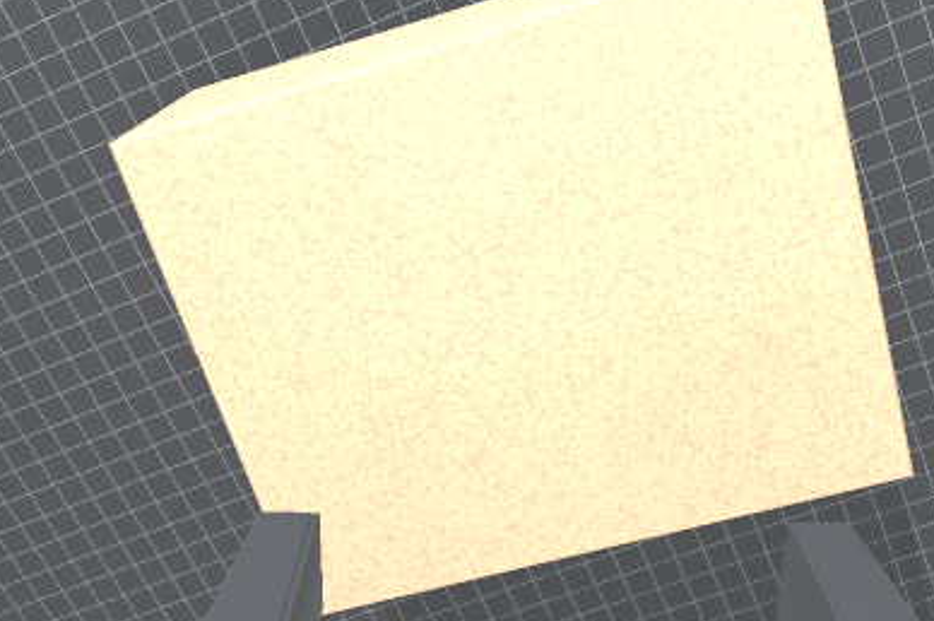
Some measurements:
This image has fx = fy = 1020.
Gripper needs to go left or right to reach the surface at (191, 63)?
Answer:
Left.
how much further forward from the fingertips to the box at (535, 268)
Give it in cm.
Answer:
About 12.0 cm.
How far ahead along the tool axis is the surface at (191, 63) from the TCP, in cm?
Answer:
About 19.5 cm.
